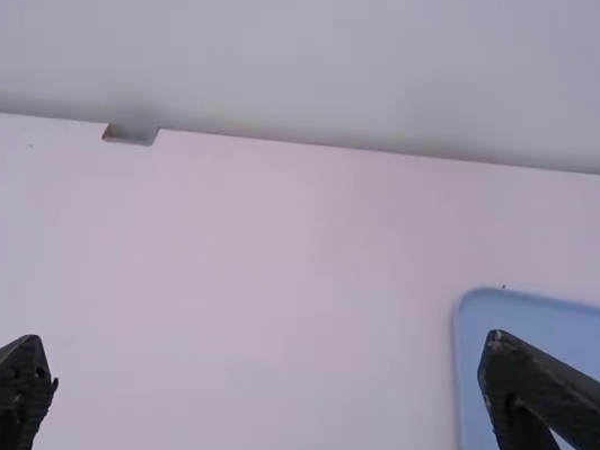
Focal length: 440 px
**Question:** The blue tray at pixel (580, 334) sideways from the fingers: how far? Tell me briefly.
**Answer:** Around 26.7 centimetres to the right.

**Question:** How much does the wrist need to advance for the fingertips to be even with the blue tray? Tell me briefly.
**Answer:** The blue tray: 21.3 centimetres.

